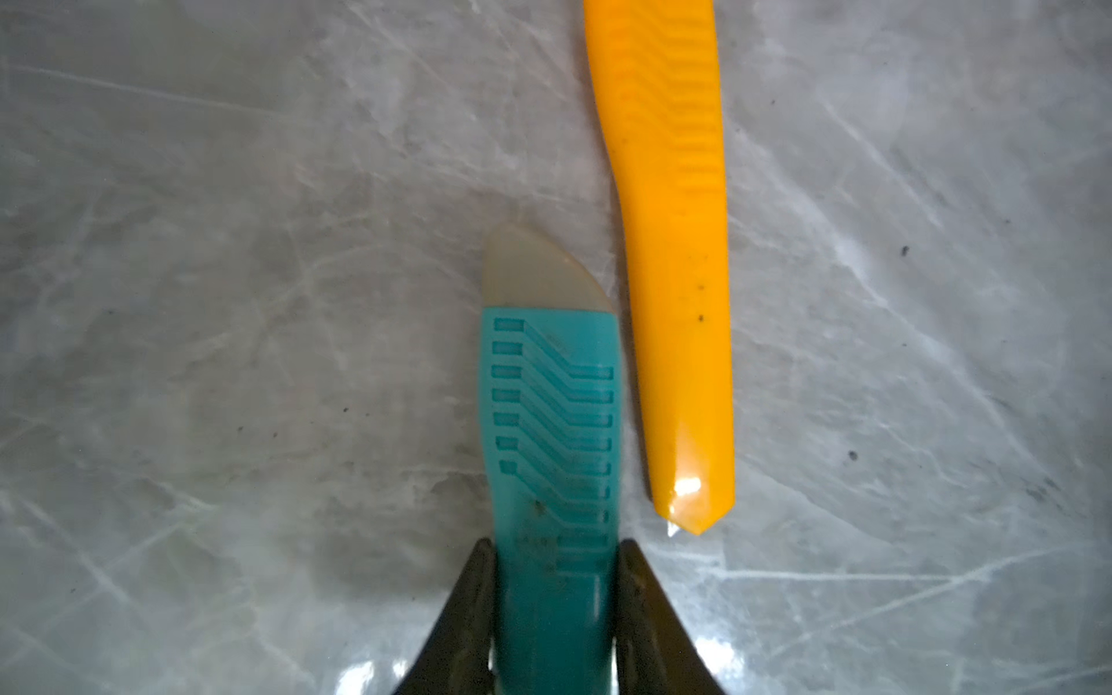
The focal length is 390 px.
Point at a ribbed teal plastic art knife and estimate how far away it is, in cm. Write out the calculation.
Position in the image: (550, 353)
Edge pixels: (485, 461), (619, 461)
Span in the image = 619 - 485 = 134 px
Real span: about 3.0 cm
Depth = focal length * real span / span in the image = 390 * 3.0 / 134 = 8.7 cm
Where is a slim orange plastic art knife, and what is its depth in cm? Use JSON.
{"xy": [650, 39], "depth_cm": 10.0}
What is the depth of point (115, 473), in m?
0.10
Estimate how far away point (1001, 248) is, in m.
0.13
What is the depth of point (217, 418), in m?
0.10
